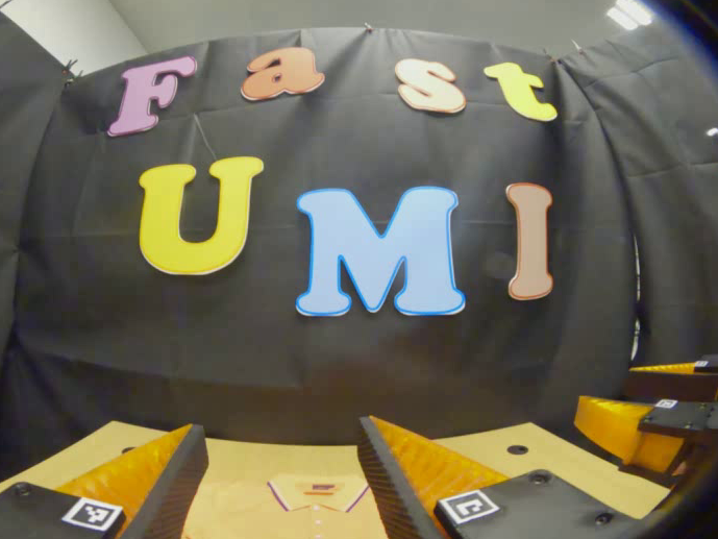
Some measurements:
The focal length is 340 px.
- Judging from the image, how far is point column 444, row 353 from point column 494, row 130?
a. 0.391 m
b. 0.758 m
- b
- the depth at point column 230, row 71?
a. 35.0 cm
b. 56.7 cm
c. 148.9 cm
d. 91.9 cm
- d
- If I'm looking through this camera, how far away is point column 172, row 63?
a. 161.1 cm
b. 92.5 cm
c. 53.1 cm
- b
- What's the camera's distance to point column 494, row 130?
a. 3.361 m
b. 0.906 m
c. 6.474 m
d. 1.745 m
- b
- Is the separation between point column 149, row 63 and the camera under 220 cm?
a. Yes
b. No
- a
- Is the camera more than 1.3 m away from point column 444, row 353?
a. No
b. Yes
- a
